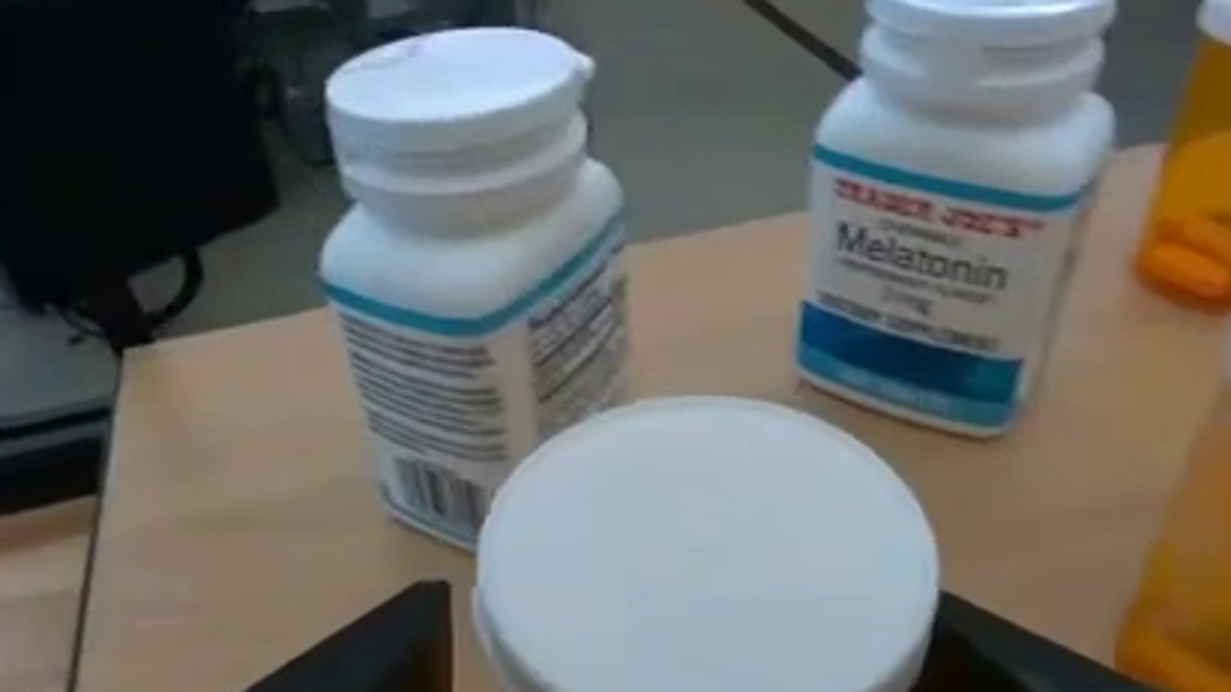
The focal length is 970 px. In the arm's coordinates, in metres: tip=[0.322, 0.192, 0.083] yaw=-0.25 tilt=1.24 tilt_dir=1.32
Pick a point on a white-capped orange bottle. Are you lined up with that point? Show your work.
White-capped orange bottle: pixel (708, 669)
Spot straight below the gripper: (683, 634)
Gap right in the image ≈ 0.000 m
Gap up in the image ≈ -0.017 m
Image right, in the arm's axes = (cos(yaw), sin(yaw)) = (cos(-0.25), sin(-0.25)) = (0.969, -0.247)
Image up, in the arm's axes = (-sin(yaw), cos(yaw)) = (0.247, 0.969)
Move = gap right · image right + gap up · image up = 0.000 · (0.969, -0.247) + (-0.017) · (0.247, 0.969) = (-0.004, -0.016) m
New position = tip + move = (0.322, 0.192) + (-0.004, -0.016) = (0.318, 0.176) m
Length of the move = √((-0.004)² + (-0.016)²) = 0.016 m
Lined up (within 0.02 m)? 0.016 < 0.02, so yes
